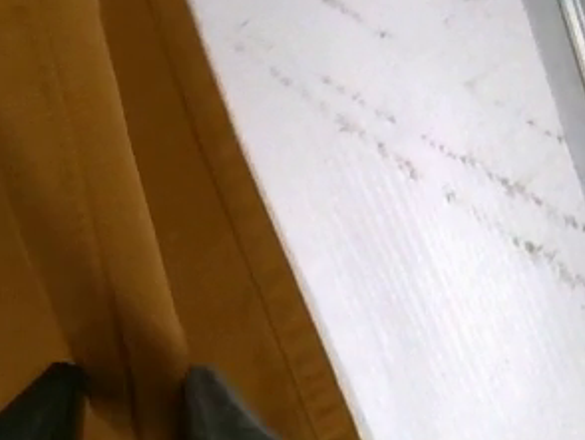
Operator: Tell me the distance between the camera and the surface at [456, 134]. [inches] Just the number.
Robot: 12
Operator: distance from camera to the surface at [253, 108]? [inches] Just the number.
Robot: 11
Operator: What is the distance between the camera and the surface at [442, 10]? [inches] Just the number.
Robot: 12
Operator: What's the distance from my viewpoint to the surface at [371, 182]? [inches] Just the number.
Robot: 12
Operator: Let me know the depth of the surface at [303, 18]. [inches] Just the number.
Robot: 11
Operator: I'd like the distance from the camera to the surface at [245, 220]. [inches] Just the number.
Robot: 11
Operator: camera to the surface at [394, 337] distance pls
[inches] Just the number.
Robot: 12
